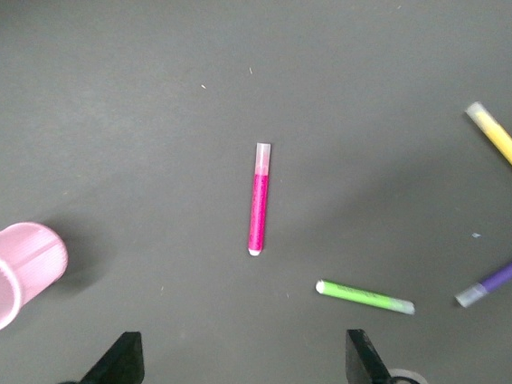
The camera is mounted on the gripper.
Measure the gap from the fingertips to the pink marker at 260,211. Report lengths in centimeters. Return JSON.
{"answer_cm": 26.3}
